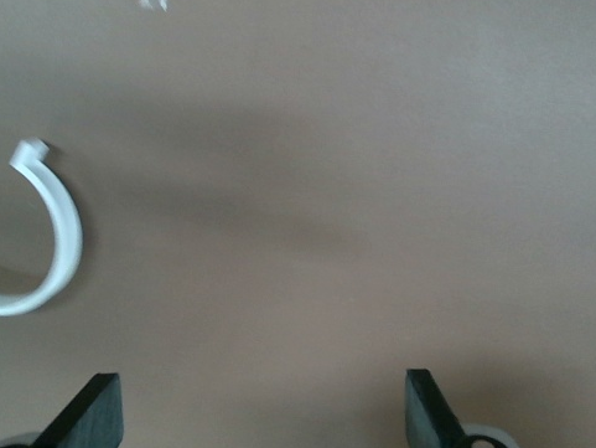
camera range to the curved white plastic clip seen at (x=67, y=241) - 43.6 centimeters.
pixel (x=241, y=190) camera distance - 42.0 centimeters.
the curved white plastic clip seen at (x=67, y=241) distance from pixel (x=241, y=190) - 16.7 centimeters.
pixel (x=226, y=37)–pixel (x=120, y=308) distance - 27.0 centimeters.
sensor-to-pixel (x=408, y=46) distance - 37.5 centimeters.
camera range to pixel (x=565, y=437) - 45.8 centimeters.
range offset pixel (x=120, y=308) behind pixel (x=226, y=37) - 7.9 centimeters.
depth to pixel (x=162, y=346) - 47.1 centimeters.
